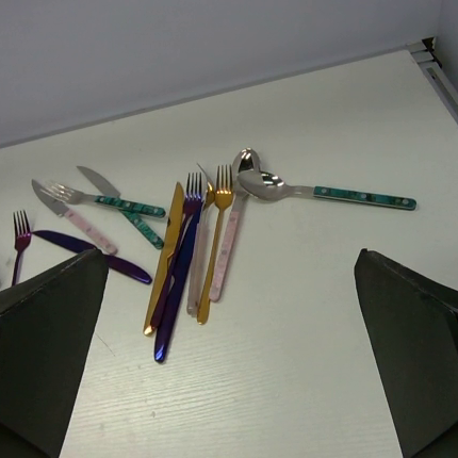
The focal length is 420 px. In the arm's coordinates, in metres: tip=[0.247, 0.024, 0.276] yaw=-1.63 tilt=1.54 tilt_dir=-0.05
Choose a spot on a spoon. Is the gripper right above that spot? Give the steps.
Spoon: pixel (316, 193)
Where the gripper would land: (304, 424)
Error right in the picture: about 0.042 m
Error up in the picture: about 0.248 m
Picture right, in the arm's axes = (cos(yaw), sin(yaw)) = (cos(-1.63), sin(-1.63)) = (-0.059, -0.998)
Picture up, in the arm's axes = (-sin(yaw), cos(yaw)) = (0.998, -0.059)
Move = error right * picture right + error up * picture up = 0.042 * (-0.059, -0.998) + 0.248 * (0.998, -0.059) = (0.245, -0.057) m
Target = tip + move = (0.247, 0.024) + (0.245, -0.057) = (0.492, -0.033) m
Distance to move = sqrt(0.245^2 + (-0.057)^2) = 0.252 m
Lined up (within 0.02 m)? 0.252 >= 0.02, so no
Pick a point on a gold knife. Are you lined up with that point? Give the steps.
Gold knife: pixel (165, 256)
Where the gripper would land: (304, 424)
Error right in the picture: about -0.144 m
Error up in the picture: about 0.188 m
Picture right, in the arm's axes = (cos(yaw), sin(yaw)) = (cos(-1.63), sin(-1.63)) = (-0.059, -0.998)
Picture up, in the arm's axes = (-sin(yaw), cos(yaw)) = (0.998, -0.059)
Move = error right * picture right + error up * picture up = -0.144 * (-0.059, -0.998) + 0.188 * (0.998, -0.059) = (0.196, 0.133) m
Target = tip + move = (0.247, 0.024) + (0.196, 0.133) = (0.443, 0.157) m
Distance to move = sqrt(0.196^2 + 0.133^2) = 0.237 m
Lined up (within 0.02 m)? 0.237 >= 0.02, so no
